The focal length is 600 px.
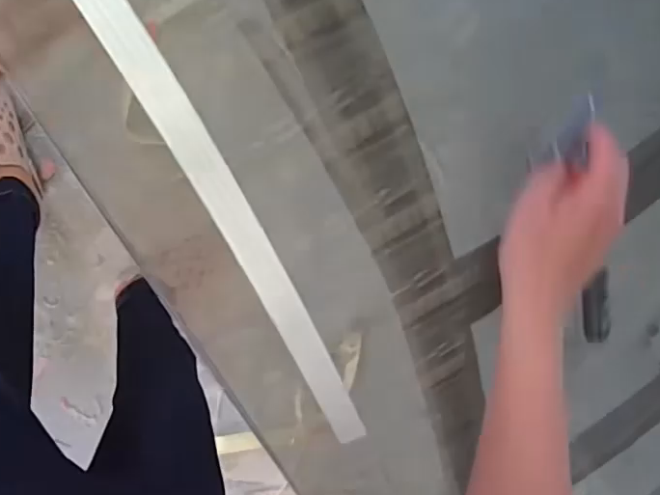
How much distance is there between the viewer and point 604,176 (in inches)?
14.92

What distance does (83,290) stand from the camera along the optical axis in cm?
113.9

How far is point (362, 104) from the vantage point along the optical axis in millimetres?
376

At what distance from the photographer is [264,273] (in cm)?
39.4

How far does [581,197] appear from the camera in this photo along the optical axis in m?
0.376

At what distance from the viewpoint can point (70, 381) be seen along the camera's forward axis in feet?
3.995

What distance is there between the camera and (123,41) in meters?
0.303

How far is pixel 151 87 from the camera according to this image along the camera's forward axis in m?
0.320

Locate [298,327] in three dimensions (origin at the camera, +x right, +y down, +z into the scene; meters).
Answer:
(-0.022, 0.056, 0.423)

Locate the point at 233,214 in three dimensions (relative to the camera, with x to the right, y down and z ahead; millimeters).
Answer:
(-60, -21, 368)

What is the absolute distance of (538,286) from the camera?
14.66 inches

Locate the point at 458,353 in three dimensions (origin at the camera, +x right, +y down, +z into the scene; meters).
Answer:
(0.116, 0.088, 0.504)
